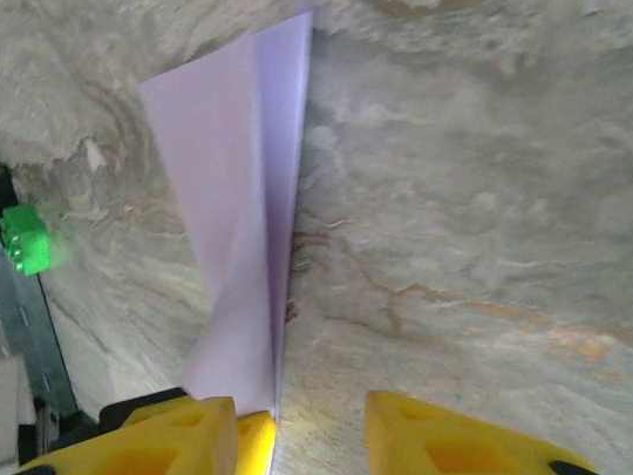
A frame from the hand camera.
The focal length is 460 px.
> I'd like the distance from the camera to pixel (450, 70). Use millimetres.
104
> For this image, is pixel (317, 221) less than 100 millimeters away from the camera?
No
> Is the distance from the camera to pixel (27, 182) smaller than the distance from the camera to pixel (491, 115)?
No
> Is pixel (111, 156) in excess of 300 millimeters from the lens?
No
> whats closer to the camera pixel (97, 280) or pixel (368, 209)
pixel (368, 209)
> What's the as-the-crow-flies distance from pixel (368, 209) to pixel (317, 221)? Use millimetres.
21
